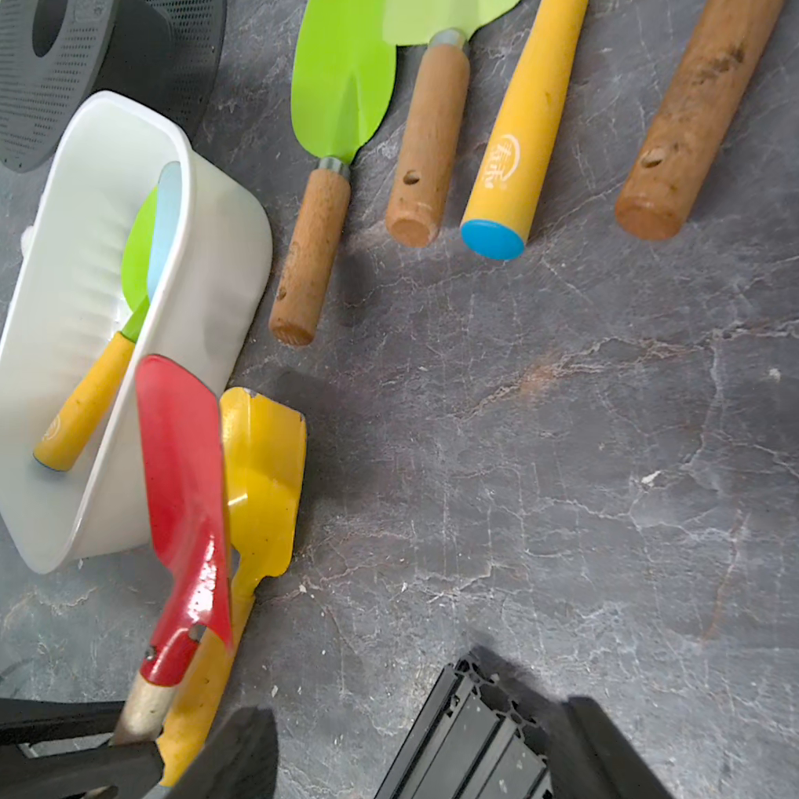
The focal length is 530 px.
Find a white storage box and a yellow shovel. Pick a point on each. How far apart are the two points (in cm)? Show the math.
White storage box: at (60, 332), depth ~ 36.6 cm
Yellow shovel: at (264, 433), depth ~ 25.4 cm
Difference in the image plane ~ 18.6 cm
Depth difference = 36.6 - 25.4 = 11.2 cm
Distance = sqrt(difference in the image plane**2 + depth difference**2) = sqrt(18.6**2 + 11.2**2) = 21.7 cm
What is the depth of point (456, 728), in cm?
19.9
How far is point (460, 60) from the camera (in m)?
0.23
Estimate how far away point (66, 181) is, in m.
0.33
